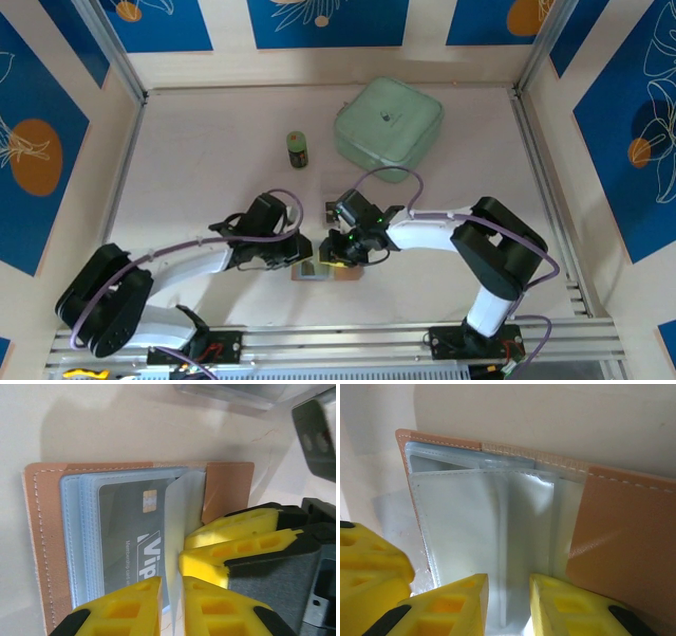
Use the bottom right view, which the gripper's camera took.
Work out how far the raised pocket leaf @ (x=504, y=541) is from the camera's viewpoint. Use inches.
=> Somewhere near 3.4 inches.
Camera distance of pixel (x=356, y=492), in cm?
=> Estimated at 22.3 centimetres.
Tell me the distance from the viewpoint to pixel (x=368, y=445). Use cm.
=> Its depth is about 15.6 centimetres.
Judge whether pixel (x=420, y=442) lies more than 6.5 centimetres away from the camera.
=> Yep.
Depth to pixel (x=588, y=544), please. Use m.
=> I'd say 0.066 metres.
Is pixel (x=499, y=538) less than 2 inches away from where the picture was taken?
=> Nope.
